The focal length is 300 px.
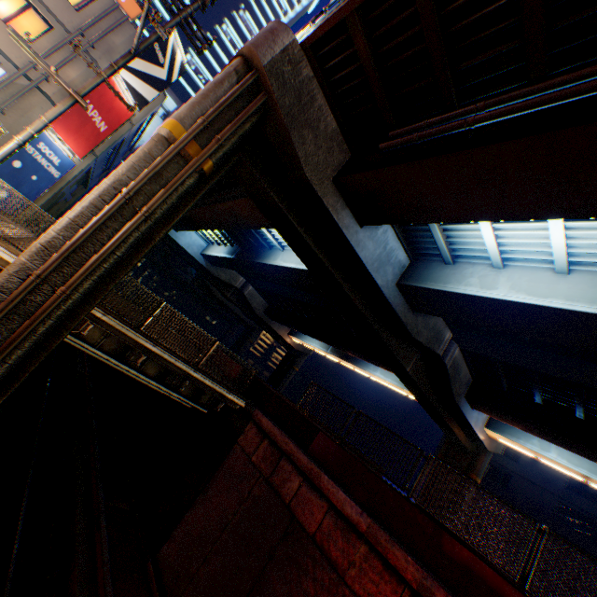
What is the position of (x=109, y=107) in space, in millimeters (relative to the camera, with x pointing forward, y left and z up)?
(16828, 10649, 10754)

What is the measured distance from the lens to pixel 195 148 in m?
7.82

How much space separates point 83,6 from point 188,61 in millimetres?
33266

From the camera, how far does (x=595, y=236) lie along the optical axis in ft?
26.2

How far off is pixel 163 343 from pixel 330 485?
6945 millimetres

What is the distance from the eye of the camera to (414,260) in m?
13.2

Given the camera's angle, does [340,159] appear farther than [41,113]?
No

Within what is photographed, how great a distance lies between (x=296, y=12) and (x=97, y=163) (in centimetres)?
5095

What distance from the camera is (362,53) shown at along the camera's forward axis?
7656 mm

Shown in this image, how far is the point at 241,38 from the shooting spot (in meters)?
45.6

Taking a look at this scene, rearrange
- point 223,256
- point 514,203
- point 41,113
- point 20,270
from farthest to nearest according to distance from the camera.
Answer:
point 223,256, point 41,113, point 514,203, point 20,270

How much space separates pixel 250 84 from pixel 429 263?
30.2ft

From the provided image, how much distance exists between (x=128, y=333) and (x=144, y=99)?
1631cm

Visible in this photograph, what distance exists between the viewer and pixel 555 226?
26.3 ft

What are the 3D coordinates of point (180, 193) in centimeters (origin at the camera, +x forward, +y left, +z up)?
(791, 313, 278)

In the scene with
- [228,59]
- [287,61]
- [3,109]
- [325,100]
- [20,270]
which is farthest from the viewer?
[228,59]

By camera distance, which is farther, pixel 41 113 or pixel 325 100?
pixel 41 113

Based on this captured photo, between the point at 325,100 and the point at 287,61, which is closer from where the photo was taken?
the point at 287,61

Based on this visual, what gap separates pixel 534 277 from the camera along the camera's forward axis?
375 inches

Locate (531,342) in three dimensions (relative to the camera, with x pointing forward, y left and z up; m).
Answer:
(13.36, -10.42, -1.98)

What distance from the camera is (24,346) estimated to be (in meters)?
6.59

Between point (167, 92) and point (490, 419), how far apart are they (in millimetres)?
52885

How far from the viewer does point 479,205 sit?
746 cm
